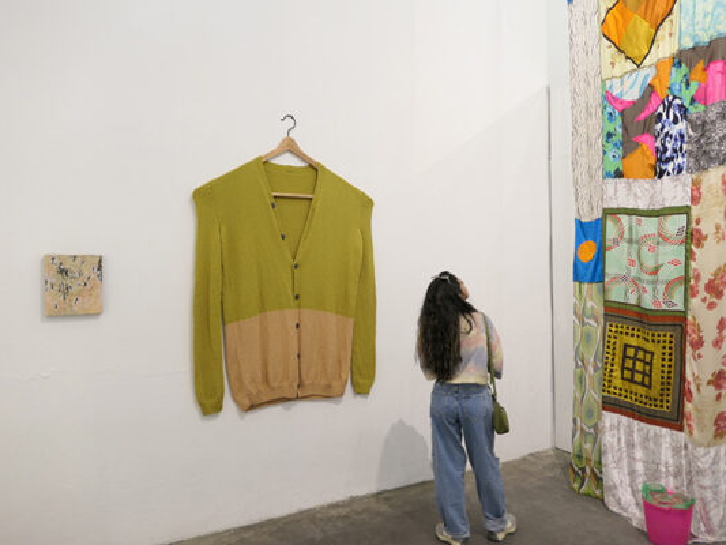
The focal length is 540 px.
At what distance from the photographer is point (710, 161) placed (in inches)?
99.8

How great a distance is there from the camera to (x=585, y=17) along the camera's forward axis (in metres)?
3.15

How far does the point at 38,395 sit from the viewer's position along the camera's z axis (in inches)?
92.7

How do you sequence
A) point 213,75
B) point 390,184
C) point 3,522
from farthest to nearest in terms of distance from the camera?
point 390,184
point 213,75
point 3,522

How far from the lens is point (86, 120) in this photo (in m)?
2.46

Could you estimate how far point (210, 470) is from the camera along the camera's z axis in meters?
2.71

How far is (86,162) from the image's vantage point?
2452 millimetres

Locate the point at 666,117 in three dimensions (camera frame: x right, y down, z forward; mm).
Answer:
(1526, -776, 2706)

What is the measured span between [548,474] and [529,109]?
7.96 ft

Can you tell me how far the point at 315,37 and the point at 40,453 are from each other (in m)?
2.43

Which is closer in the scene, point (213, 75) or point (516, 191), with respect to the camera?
point (213, 75)

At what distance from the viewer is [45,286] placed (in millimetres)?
2351

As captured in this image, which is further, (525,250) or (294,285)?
(525,250)

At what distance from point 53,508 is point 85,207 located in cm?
132

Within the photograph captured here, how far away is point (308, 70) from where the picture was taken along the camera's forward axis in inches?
117

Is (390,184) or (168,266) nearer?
(168,266)

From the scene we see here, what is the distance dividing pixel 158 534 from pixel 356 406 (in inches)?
45.8

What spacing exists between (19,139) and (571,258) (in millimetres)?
3225

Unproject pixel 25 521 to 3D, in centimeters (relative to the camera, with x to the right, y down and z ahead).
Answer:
(-143, 105, 232)

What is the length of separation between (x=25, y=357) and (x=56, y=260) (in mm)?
429

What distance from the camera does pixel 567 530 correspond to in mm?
2661

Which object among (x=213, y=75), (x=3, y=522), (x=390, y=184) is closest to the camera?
(x=3, y=522)

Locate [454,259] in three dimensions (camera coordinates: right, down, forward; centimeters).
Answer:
(58, -8, 344)
